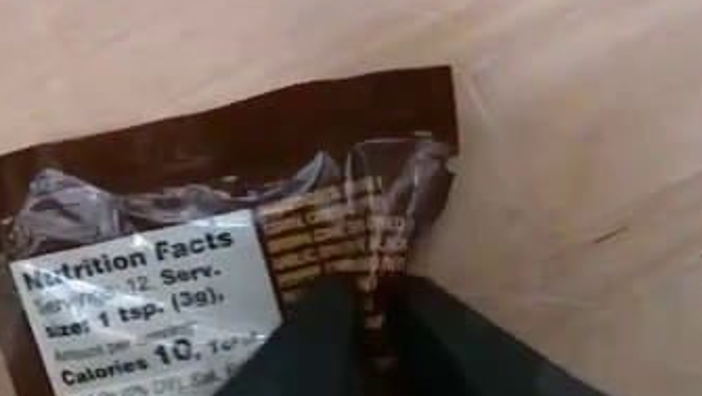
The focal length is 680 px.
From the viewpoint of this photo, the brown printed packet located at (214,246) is 97 mm away.
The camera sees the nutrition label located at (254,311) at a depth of 98 mm.
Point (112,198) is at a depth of 97 mm.
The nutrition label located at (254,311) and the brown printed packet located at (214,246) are 11 mm apart.
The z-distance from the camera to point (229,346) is 99 mm.
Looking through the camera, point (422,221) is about 97 mm away.
